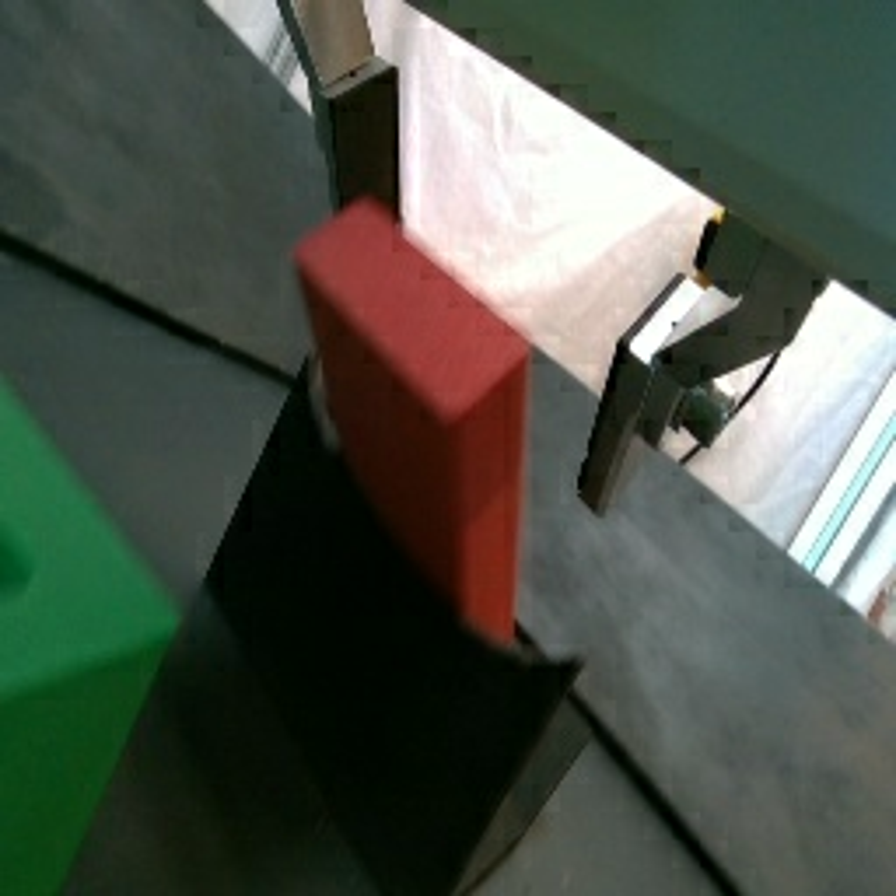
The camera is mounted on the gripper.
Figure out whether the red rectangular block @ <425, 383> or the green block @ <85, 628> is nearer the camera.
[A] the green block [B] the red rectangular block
[A] the green block
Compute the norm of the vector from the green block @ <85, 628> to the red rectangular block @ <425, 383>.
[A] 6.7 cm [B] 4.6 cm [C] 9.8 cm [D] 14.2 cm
[A] 6.7 cm
